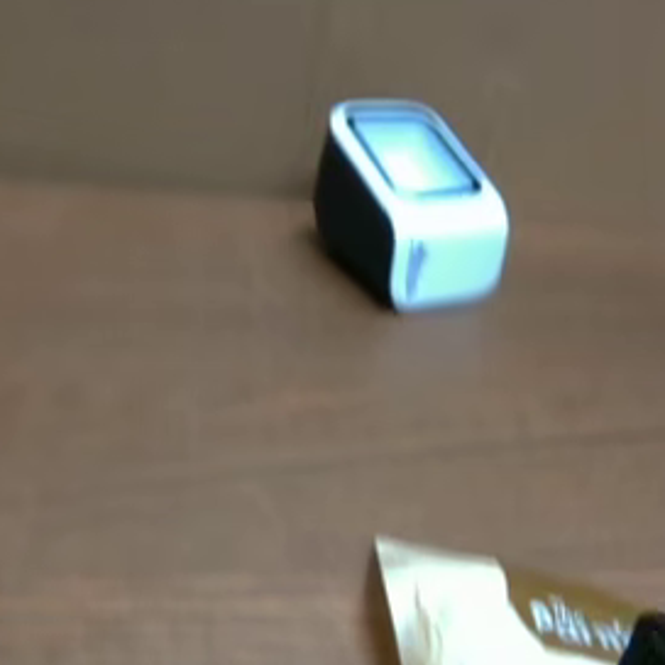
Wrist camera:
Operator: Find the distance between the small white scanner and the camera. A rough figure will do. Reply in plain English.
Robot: Depth: 463 mm.
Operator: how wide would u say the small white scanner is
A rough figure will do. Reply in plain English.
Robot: About 119 mm, judging by the image.
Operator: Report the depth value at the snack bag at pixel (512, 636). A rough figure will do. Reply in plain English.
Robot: I'd estimate 255 mm.
